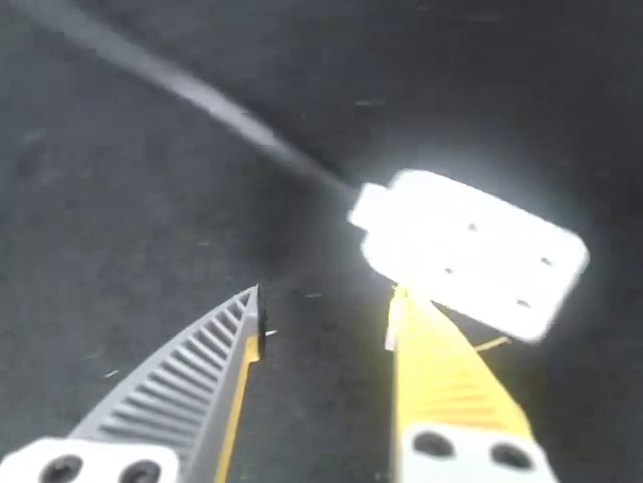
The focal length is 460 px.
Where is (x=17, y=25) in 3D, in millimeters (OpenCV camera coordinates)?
(-73, -52, 113)

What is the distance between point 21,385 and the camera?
142 millimetres

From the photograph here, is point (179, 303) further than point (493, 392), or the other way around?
point (179, 303)

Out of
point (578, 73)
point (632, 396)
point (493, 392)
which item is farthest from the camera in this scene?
point (632, 396)

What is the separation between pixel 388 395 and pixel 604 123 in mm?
99

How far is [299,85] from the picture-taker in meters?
0.119

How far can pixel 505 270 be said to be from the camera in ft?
0.433

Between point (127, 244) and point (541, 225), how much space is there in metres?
0.117

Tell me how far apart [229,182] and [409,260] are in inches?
2.18

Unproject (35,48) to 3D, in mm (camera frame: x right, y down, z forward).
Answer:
(-69, -47, 115)

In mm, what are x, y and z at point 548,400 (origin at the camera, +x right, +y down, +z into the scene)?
(76, 53, 146)

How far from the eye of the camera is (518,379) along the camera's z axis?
0.144 metres

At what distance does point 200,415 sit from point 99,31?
0.094 meters

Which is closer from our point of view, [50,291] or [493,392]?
[493,392]

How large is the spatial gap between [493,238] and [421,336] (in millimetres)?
41

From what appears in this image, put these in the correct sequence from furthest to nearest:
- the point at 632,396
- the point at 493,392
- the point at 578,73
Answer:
the point at 632,396 > the point at 578,73 > the point at 493,392

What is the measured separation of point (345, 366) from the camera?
0.466 feet

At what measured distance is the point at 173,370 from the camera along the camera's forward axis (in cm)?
9.4

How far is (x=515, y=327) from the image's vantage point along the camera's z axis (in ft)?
0.449

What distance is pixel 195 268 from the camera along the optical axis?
0.434 ft

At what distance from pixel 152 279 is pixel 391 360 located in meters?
0.076

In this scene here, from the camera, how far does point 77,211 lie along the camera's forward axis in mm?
127

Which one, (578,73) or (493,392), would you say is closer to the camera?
(493,392)
